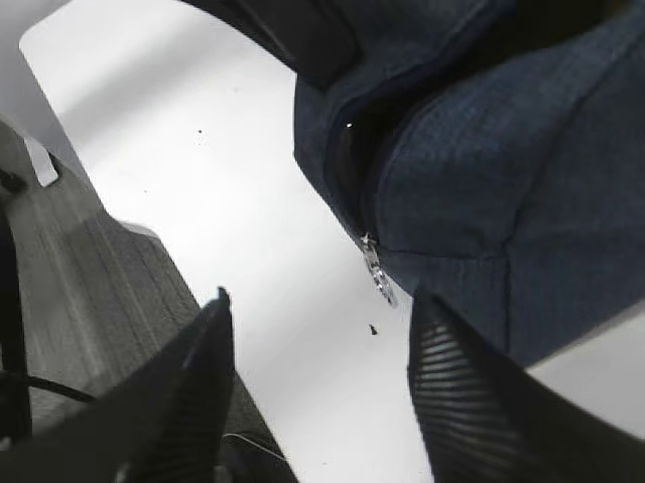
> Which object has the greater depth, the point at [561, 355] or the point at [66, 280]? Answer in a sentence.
The point at [66, 280] is further.
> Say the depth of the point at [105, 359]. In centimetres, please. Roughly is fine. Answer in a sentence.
The camera is 126 centimetres from the point at [105, 359].
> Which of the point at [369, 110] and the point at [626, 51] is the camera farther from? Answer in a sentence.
The point at [369, 110] lies farther out.
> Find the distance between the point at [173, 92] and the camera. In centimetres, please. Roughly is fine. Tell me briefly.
Close to 48 centimetres.
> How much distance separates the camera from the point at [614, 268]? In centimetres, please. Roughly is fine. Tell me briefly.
Close to 21 centimetres.
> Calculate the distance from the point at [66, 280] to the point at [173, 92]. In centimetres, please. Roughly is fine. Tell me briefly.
Just about 119 centimetres.
